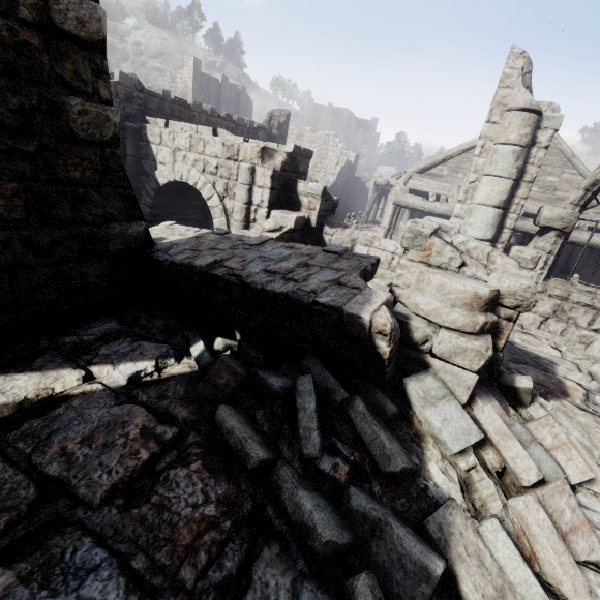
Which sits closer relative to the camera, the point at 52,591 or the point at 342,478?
the point at 52,591

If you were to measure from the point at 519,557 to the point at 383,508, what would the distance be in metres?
0.99

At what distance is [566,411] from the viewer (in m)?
4.61

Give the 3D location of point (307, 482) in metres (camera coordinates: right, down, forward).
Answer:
(0.06, 1.41, 2.54)

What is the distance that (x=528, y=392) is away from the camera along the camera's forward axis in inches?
149

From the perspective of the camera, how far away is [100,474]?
2532mm

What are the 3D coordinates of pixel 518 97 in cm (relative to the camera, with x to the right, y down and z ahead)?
(430, -397, 647)

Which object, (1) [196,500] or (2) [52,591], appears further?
(1) [196,500]

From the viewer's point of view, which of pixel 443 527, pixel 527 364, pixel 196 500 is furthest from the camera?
pixel 527 364

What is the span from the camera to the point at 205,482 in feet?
8.57

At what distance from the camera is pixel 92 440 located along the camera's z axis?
2.80 m

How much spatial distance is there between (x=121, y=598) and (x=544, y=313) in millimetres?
8892

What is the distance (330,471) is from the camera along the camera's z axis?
8.53 ft

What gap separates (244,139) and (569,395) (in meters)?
8.97

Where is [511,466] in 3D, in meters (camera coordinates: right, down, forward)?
(1.81, 1.42, 2.79)

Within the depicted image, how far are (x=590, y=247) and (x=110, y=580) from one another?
15730 millimetres

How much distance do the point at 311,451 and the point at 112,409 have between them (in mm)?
1954

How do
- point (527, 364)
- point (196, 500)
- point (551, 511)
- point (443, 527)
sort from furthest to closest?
point (527, 364) > point (551, 511) > point (196, 500) > point (443, 527)

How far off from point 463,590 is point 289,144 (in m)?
9.42

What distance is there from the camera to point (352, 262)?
388cm

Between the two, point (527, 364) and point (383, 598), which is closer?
point (383, 598)

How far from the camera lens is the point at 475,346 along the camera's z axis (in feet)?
10.1

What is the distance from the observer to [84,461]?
2605 mm
